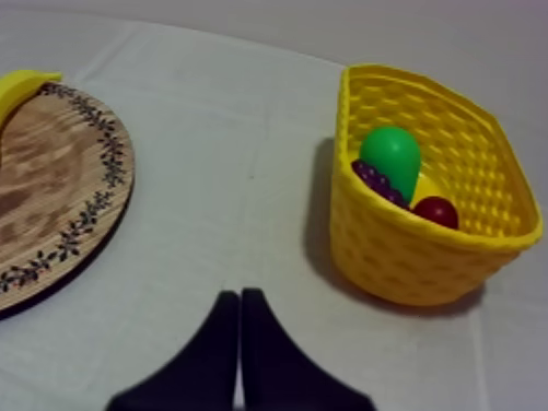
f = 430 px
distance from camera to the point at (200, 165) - 39.8 centimetres
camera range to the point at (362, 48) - 62.3 centimetres
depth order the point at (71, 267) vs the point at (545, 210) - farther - the point at (545, 210)
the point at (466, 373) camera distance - 29.7 centimetres
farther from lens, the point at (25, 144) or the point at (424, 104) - the point at (424, 104)
